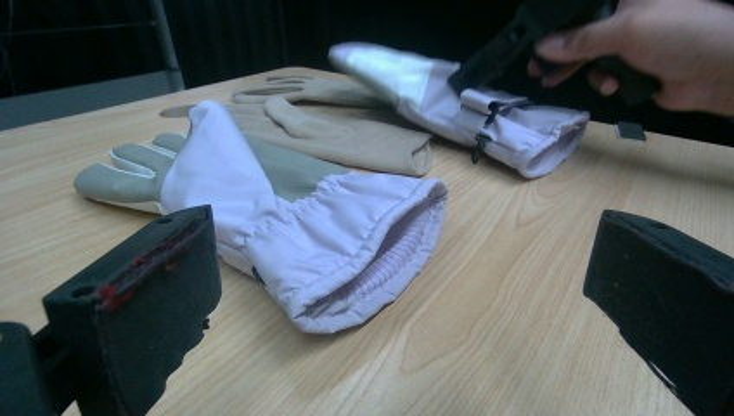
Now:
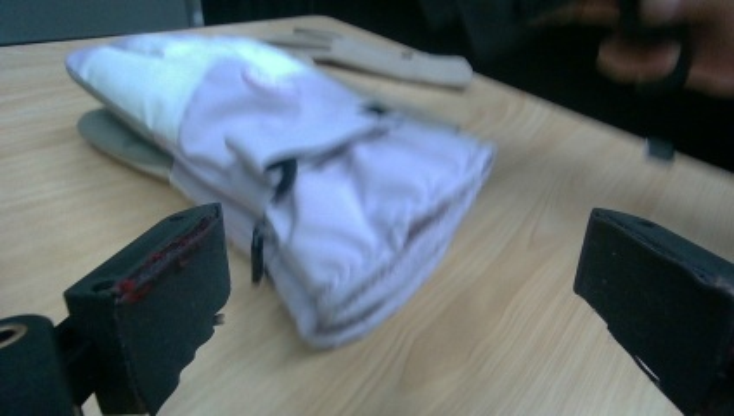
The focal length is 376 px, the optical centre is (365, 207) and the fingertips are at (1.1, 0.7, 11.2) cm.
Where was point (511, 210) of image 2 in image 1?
[496, 196]
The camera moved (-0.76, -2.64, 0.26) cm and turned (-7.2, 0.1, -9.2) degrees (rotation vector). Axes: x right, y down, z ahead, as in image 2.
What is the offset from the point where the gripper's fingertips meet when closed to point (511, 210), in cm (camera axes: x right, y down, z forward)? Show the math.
In image 1: (496, 196)
Lens distortion: small
Corrected for the turn = (496, 196) rotated by (7.2, -0.1, 9.2) degrees = (500, 170)
Parallax in y = 170 − 210 = -40 px
Pixels from centre = 170 − 207 = -37 px
Depth = (focal length × move down − pixels from centre × move ahead) / parallax = (376 × (-2.64) − (-37) × 0.26) / (-40) = (-992.64 − (-9.62)) / (-40) = -983.02 / (-40) = 24.6 cm
Right of the camera = (x − centre x) × depth / focal length = (511 − 365) × 24.6 / 376 = 9.6 cm
Down from the camera = (y − centre y) × depth / focal length = (210 − 207) × 24.6 / 376 = 0.2 cm
Offset = (right, down, depth) − fingertips = (9.6, 0.2, 24.6) − (1.1, 0.7, 11.2) = (8.5, -0.5, 13.4) cm
Between the fingers? no
